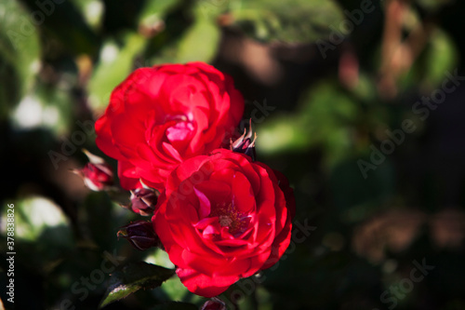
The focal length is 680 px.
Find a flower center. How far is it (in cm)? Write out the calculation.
Position in the image: (230, 218)
Opposite edges: (214, 208), (245, 228)
Size in the image = sqrt((245 - 214)**2 + (228 - 208)**2) = 37 px
Physical size ~ 1.6 cm
Distance = focal length * physical size / size in the image = 680 * 1.6 / 37 = 29.4 cm
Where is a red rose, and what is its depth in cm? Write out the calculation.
Position in the image: (167, 120)
Opposite edges: (106, 154), (232, 83)
Size in the image = sqrt((232 - 106)**2 + (154 - 83)**2) = 145 px
Physical size ~ 6.3 cm
Distance = focal length * physical size / size in the image = 680 * 6.3 / 145 = 29.5 cm
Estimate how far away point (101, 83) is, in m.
0.427
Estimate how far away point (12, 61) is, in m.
0.396
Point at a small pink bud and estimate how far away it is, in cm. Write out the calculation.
Position in the image: (139, 235)
Opposite edges: (120, 229), (159, 241)
Size in the image = sqrt((159 - 120)**2 + (241 - 229)**2) = 41 px
Physical size ~ 1.7 cm
Distance = focal length * physical size / size in the image = 680 * 1.7 / 41 = 28.2 cm
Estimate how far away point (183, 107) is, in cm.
30.9
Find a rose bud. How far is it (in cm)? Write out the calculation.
Position in the image: (96, 173)
Opposite edges: (83, 150), (108, 188)
Size in the image = sqrt((108 - 83)**2 + (188 - 150)**2) = 45 px
Physical size ~ 2.2 cm
Distance = focal length * physical size / size in the image = 680 * 2.2 / 45 = 33.2 cm
